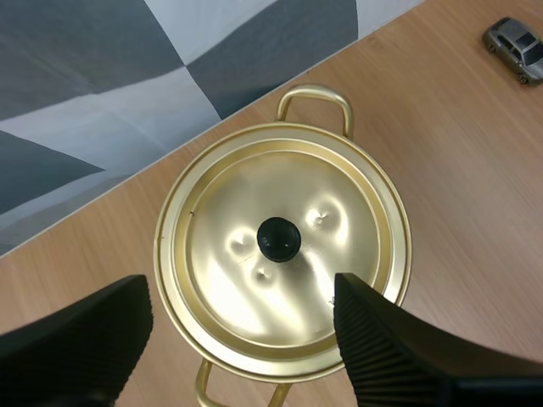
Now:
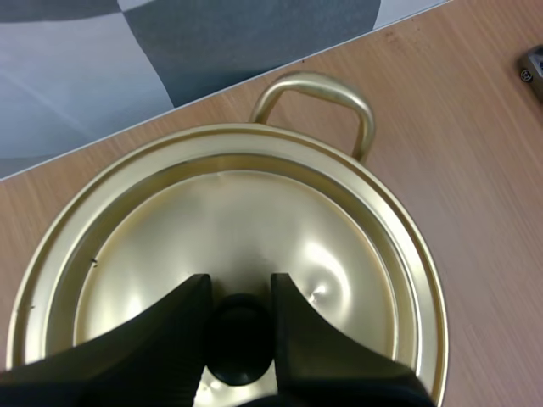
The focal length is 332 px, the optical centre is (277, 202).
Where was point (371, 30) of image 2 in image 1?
[356, 39]
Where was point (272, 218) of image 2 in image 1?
[286, 174]
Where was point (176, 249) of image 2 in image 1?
[230, 200]
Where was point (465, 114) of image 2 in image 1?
[441, 88]
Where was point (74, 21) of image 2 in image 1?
[159, 77]
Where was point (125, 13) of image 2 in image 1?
[187, 66]
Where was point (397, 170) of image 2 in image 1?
[388, 139]
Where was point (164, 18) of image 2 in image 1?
[208, 64]
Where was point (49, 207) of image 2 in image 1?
[151, 196]
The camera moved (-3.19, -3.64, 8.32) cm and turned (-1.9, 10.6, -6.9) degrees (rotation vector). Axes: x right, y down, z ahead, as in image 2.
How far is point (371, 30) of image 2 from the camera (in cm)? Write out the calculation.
Same point in image 1: (356, 39)
Lens distortion: small
With the camera's turn undone = (356, 39) rotated by (1.9, -10.6, 6.9) degrees = (313, 37)
Parallax in x = 313 − 371 = -58 px
Pixels from centre = 313 − 277 = 36 px
Depth = (focal length × move right − pixels from centre × move ahead) / parallax = (332 × (-3.19) − 36 × 8.32) / (-58) = (-1059.08 − 299.52) / (-58) = -1358.6 / (-58) = 23.4 cm
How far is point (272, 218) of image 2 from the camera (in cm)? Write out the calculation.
Same point in image 1: (286, 174)
Lens distortion: small
With the camera's turn undone = (286, 174) rotated by (1.9, -10.6, 6.9) degrees = (228, 160)
Parallax in y = 160 − 218 = -58 px
Pixels from centre = 160 − 202 = -42 px
Depth = (focal length × move down − pixels from centre × move ahead) / parallax = (332 × (-3.64) − (-42) × 8.32) / (-58) = (-1208.48 − (-349.44)) / (-58) = -859.04 / (-58) = 14.8 cm
